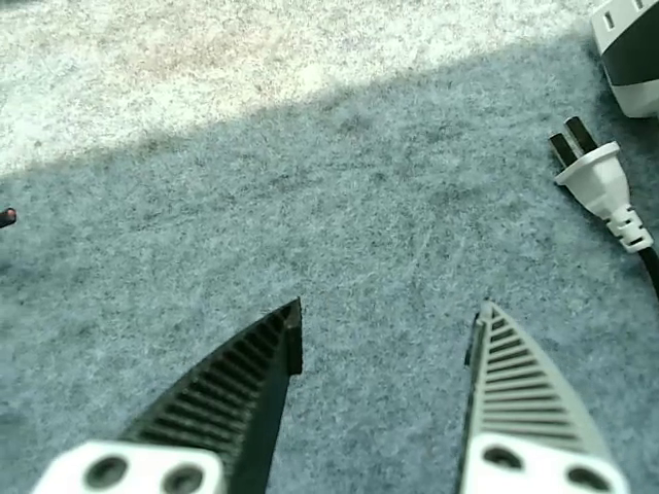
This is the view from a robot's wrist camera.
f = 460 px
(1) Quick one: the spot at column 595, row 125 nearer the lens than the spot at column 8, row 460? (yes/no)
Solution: no
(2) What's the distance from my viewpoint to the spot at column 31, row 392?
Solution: ~166 millimeters
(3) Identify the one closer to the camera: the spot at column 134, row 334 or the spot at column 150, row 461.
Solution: the spot at column 150, row 461
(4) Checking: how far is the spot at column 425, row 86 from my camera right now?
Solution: ~200 millimeters
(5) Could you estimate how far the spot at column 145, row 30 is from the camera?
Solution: ~212 millimeters
